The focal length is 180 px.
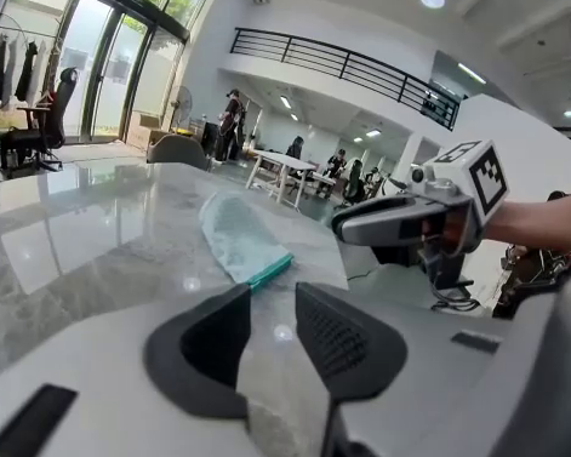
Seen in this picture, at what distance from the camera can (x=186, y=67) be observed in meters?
2.59

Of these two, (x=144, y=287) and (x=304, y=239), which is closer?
(x=144, y=287)

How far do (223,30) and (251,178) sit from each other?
4.38 metres

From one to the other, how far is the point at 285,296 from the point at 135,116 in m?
4.01

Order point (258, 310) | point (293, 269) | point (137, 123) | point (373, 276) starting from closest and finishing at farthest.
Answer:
1. point (258, 310)
2. point (293, 269)
3. point (373, 276)
4. point (137, 123)

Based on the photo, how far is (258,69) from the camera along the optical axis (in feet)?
11.07

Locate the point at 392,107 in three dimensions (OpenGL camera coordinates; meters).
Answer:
(2.520, 2.665, -3.293)

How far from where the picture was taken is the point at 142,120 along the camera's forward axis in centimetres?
234.4

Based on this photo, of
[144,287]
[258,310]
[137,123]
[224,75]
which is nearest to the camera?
[144,287]

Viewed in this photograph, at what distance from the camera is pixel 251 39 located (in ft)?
10.27

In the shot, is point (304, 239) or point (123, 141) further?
point (123, 141)

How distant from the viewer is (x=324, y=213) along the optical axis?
3.35 meters

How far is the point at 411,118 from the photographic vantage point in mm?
3296

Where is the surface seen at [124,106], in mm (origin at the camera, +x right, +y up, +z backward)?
(-2986, 2134, -2144)

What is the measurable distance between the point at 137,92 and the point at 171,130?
1050mm

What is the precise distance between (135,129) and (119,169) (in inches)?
136.07

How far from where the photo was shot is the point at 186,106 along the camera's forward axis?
2.98 metres

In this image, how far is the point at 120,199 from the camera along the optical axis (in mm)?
287

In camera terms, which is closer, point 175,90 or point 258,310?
point 258,310

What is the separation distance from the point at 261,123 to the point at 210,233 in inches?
242.73

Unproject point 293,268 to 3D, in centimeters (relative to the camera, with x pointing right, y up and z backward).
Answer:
(1.6, -7.5, -34.4)

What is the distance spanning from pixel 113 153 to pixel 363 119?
18.755 feet

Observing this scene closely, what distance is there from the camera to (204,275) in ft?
0.80
